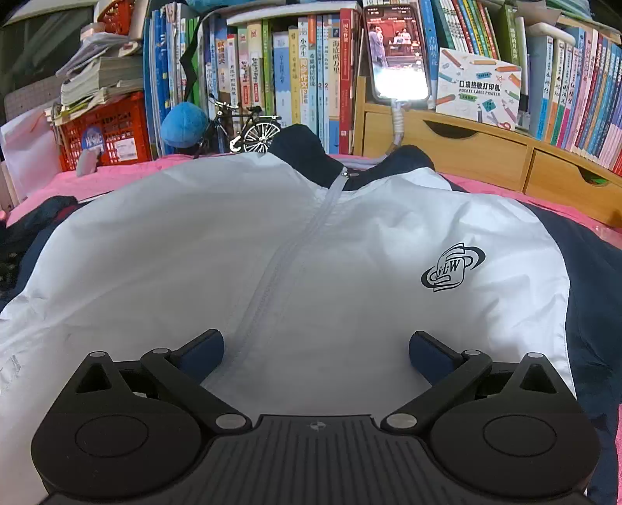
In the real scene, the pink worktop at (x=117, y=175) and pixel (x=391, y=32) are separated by forty-eight centimetres, point to point.
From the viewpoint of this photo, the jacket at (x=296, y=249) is seventeen centimetres away.
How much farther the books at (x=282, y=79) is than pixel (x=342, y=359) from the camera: twenty-six centimetres.
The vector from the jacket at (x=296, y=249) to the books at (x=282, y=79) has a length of thirty-five centimetres.
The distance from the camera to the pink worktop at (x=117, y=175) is thirty-nine centimetres.
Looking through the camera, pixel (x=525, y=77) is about twenty-six centimetres away.
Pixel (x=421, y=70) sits thirty centimetres from the camera.
